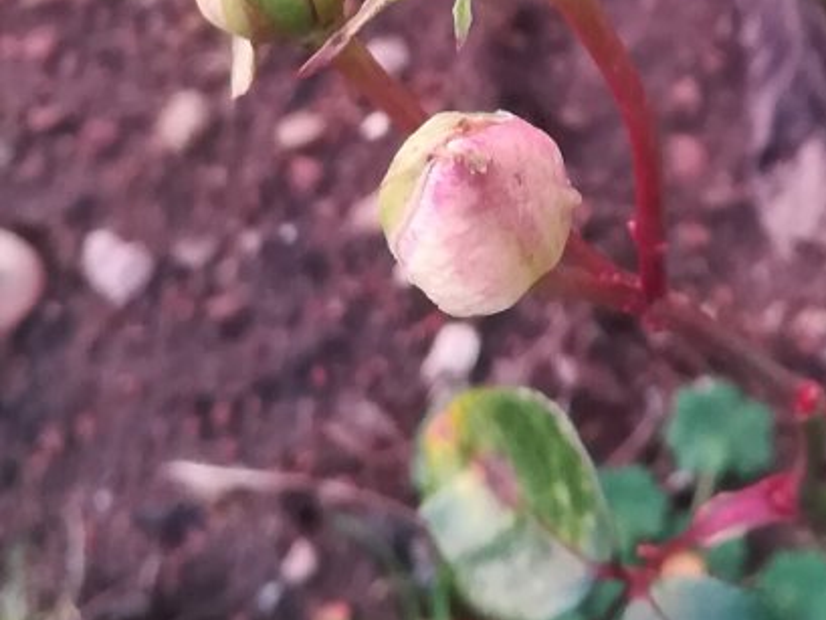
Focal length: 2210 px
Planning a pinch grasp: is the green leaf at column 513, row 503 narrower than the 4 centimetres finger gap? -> yes
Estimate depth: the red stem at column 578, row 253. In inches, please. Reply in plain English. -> The estimated depth of the red stem at column 578, row 253 from the camera is 9.7 inches.
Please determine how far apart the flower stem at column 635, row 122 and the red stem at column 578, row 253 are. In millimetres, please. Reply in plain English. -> The distance from the flower stem at column 635, row 122 to the red stem at column 578, row 253 is 16 millimetres.
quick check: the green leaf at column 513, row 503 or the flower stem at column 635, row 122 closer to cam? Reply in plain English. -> In the depth comparison of the green leaf at column 513, row 503 and the flower stem at column 635, row 122, the closer one is the flower stem.
